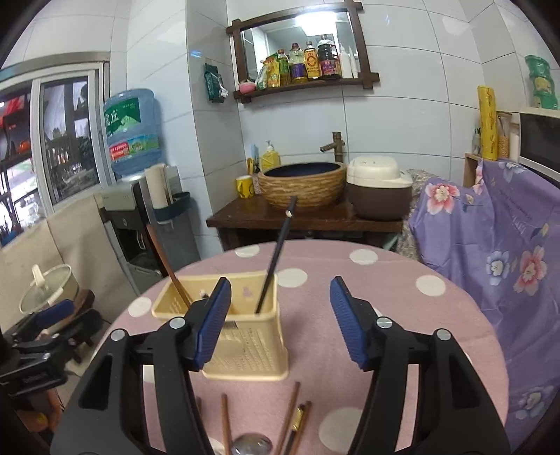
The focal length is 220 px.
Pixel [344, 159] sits 1.051 m from the camera.
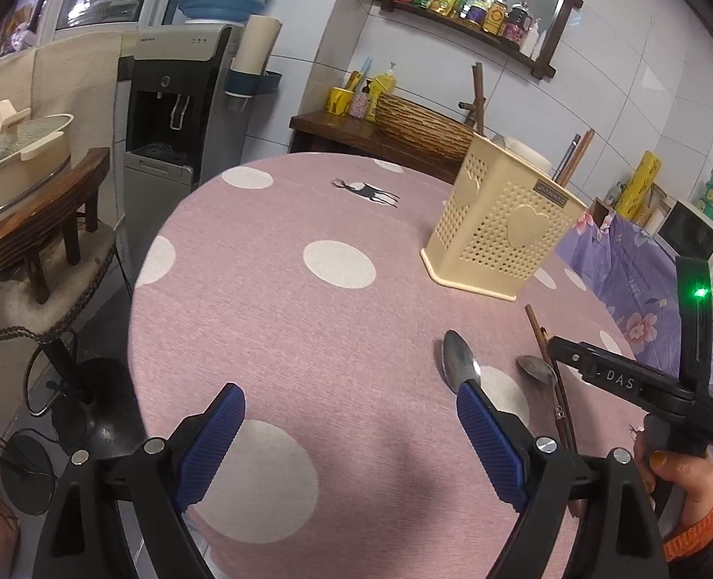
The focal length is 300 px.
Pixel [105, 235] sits 0.346 m from the camera.
